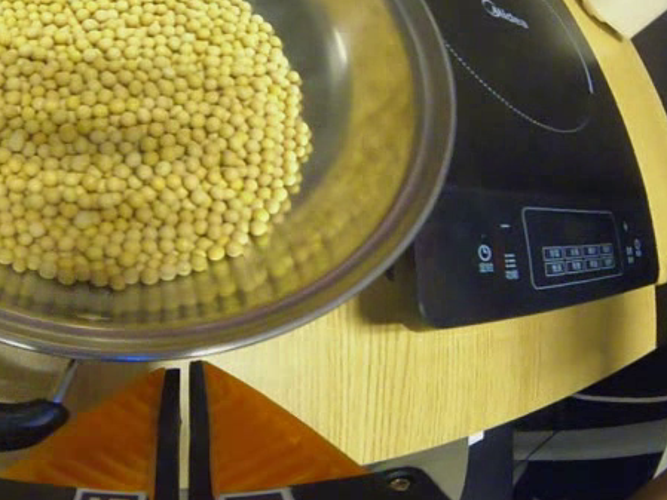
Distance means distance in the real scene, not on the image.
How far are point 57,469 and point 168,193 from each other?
0.111 m

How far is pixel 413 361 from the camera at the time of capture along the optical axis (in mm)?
210

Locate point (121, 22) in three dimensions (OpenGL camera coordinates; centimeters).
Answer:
(-8.5, 10.7, -16.1)

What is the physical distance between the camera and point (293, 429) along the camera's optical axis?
4.38 inches

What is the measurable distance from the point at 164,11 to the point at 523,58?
0.205 metres

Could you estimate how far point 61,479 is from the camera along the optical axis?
7.5 cm

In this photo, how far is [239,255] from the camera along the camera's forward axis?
0.162m

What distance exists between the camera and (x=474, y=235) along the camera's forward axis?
0.187m

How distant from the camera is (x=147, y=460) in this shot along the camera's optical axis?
9.0 cm

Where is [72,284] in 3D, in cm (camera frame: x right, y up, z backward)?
(-8.1, -1.5, -13.4)

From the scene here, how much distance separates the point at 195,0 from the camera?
7.10 inches

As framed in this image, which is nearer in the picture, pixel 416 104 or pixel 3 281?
pixel 3 281

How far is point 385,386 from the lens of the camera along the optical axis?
20.1cm

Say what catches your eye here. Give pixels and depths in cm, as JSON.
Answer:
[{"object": "round steel pot", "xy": [381, 36], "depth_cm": 18.5}]

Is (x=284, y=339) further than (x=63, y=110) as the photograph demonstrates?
Yes

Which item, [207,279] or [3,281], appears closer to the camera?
[3,281]

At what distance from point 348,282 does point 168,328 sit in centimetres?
5.0

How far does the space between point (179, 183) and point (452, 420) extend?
0.178m
